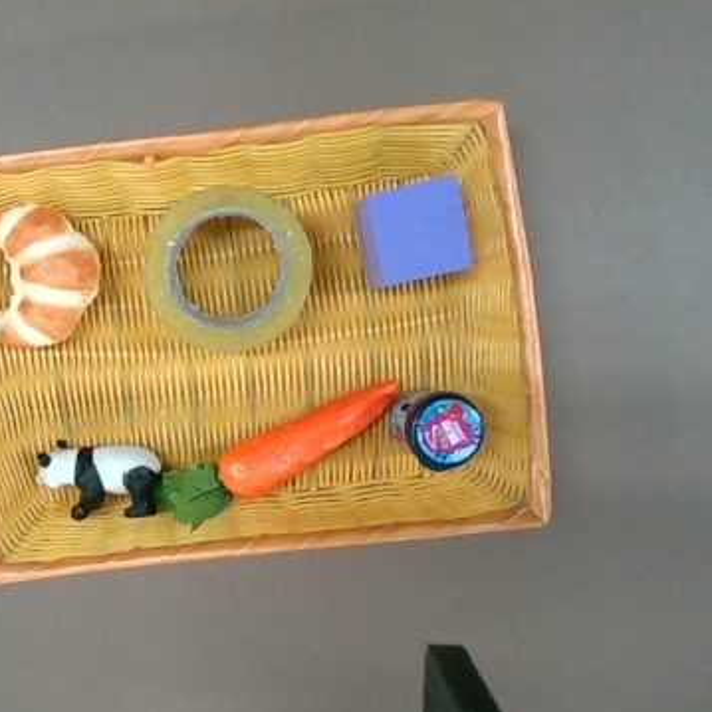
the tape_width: 11.3 cm
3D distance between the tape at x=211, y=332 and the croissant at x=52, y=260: 11.9 cm
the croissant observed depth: 52.6 cm
